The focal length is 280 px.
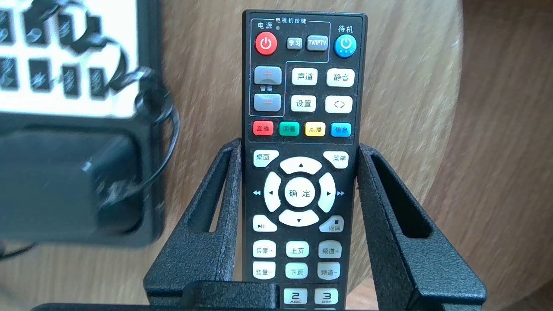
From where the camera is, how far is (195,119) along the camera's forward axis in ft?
0.555

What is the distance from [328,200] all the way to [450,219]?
0.184 m

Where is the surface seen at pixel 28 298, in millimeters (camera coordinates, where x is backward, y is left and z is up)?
(-217, 191, -107)

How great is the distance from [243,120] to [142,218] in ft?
0.287

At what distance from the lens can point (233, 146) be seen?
0.381 ft

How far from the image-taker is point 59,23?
132 mm

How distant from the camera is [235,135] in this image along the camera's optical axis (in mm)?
167

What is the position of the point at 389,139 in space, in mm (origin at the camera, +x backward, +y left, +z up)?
(-152, -61, 11)

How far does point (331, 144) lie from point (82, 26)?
0.130m

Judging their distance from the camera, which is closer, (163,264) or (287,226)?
(163,264)

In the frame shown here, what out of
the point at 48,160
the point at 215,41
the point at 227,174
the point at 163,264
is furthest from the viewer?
the point at 215,41

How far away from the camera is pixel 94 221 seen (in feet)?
0.432

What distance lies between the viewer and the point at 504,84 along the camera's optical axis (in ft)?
0.716

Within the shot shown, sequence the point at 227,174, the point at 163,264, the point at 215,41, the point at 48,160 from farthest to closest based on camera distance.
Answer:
the point at 215,41 → the point at 48,160 → the point at 227,174 → the point at 163,264

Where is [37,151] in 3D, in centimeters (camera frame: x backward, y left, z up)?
(-13.0, 11.1, 0.4)

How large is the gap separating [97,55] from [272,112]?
0.094 m

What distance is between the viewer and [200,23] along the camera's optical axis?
0.524 ft

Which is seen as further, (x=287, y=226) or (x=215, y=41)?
(x=215, y=41)

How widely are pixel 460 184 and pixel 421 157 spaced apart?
11.9 centimetres

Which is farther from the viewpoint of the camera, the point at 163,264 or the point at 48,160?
the point at 48,160

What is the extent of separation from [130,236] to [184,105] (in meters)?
0.082

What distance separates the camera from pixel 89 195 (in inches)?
4.98

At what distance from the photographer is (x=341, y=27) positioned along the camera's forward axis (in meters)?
0.108
